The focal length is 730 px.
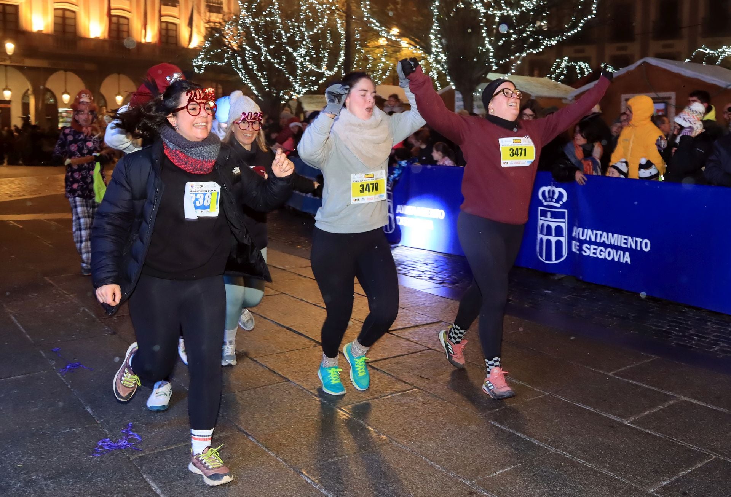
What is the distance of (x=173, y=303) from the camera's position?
11.6 ft

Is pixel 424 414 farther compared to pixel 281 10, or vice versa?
pixel 281 10

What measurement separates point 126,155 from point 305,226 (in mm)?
8976

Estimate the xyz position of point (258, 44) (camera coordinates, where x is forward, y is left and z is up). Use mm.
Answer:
(34938, 5116, 9732)

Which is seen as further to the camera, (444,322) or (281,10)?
(281,10)

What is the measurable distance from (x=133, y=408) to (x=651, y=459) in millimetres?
2964

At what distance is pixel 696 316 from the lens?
271 inches

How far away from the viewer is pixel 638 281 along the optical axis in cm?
750

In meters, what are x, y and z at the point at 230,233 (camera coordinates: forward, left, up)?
(3.73, 0.69, 0.08)

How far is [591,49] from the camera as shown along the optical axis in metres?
47.1

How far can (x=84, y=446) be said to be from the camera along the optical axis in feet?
12.7

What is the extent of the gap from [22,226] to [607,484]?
34.9 ft

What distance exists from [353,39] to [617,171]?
20.2 m

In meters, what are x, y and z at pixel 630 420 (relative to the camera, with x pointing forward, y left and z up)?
(4.37, -1.58, -1.03)

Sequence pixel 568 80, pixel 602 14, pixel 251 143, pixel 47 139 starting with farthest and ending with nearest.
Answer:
pixel 568 80 > pixel 47 139 > pixel 602 14 > pixel 251 143

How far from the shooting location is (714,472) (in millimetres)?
3715

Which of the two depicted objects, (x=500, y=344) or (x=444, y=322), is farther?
(x=444, y=322)

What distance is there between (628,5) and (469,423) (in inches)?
1875

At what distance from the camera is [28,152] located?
28891 mm

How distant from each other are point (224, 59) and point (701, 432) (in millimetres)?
35985

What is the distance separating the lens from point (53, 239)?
10500 mm

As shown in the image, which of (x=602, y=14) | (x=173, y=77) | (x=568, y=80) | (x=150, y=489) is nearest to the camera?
(x=150, y=489)

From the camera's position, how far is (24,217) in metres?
12.7
